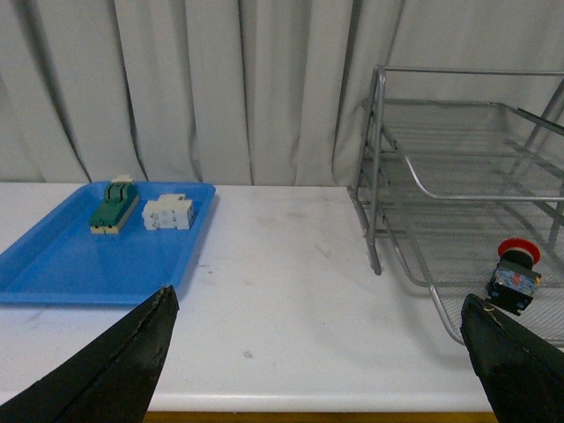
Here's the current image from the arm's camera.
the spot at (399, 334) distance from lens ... 0.42 metres
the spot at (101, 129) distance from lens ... 0.67 metres
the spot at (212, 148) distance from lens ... 0.70 metres
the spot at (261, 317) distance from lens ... 0.44 metres
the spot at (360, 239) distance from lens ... 0.60 metres
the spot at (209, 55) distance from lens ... 0.60 metres
